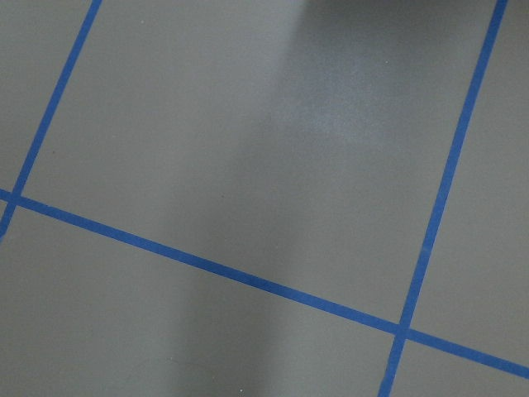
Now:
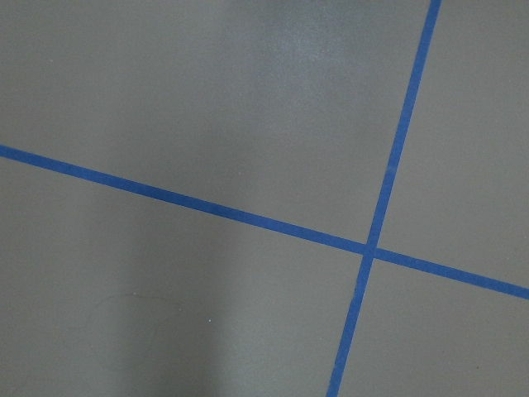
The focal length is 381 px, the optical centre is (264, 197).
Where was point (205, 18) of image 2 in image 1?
[252, 102]
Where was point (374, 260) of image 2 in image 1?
[406, 340]
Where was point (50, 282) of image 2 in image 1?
[96, 341]
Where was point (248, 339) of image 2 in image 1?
out of view
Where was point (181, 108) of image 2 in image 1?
[226, 184]
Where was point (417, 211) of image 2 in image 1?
[451, 293]
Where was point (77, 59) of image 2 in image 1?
[135, 136]
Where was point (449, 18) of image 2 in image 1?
[486, 106]
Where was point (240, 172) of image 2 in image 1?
[278, 246]
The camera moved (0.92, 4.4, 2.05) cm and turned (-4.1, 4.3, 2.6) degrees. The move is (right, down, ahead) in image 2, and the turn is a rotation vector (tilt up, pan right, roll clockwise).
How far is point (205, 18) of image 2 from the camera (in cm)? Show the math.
Same point in image 1: (252, 102)
Lens distortion: small
Corrected for the turn = (252, 102) rotated by (4.1, -4.3, -2.6) degrees = (218, 73)
Shift in y = 73 - 18 = 55 px
Pixels from centre = 73 - 197 = -124 px
Depth = (focal length * move down - pixels from centre * move ahead) / shift = (381 * 4.4 - (-124) * 2.05) / 55 = (1676.4 - (-254.2)) / 55 = 1930.6 / 55 = 35.1 cm
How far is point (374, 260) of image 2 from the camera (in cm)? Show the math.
Same point in image 1: (406, 340)
Lens distortion: small
Corrected for the turn = (406, 340) rotated by (4.1, -4.3, -2.6) degrees = (377, 301)
Shift in y = 301 - 260 = 41 px
Pixels from centre = 301 - 197 = 104 px
Depth = (focal length * move down - pixels from centre * move ahead) / shift = (381 * 4.4 - 104 * 2.05) / 41 = (1676.4 - 213.2) / 41 = 1463.2 / 41 = 35.7 cm
